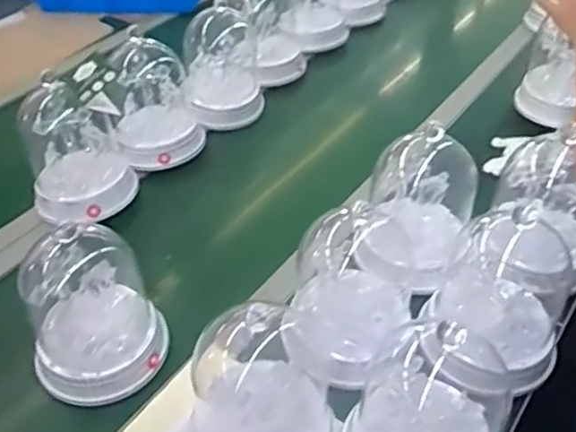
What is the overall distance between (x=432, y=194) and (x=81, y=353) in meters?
0.477

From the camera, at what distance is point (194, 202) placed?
3.689 ft

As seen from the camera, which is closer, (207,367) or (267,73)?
(207,367)

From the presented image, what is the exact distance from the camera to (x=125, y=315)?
2.378ft

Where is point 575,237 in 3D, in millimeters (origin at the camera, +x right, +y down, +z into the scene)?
(365, 28, 812)

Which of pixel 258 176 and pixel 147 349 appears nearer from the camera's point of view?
pixel 147 349

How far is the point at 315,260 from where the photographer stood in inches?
26.49

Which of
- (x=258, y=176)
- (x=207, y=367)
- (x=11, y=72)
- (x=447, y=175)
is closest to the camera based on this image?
(x=207, y=367)

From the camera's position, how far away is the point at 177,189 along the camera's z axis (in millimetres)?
1086

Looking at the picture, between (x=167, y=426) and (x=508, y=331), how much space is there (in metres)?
0.380

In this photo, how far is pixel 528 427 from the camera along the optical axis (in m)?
1.295

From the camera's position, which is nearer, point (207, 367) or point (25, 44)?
point (207, 367)

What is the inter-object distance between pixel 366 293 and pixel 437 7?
51.83 inches

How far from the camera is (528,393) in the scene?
2.291 feet

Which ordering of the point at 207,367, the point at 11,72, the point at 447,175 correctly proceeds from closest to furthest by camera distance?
1. the point at 207,367
2. the point at 447,175
3. the point at 11,72

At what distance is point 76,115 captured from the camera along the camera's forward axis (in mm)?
914

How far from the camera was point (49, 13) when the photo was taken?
57.42 inches

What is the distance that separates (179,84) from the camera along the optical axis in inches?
41.10

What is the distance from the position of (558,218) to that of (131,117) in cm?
67.3

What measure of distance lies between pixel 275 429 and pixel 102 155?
0.536m

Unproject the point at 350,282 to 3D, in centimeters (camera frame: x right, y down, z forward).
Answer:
(7.2, 7.7, 72.5)

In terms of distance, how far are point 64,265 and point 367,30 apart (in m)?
0.999

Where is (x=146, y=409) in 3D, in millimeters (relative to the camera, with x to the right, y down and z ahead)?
(-153, 209, 675)
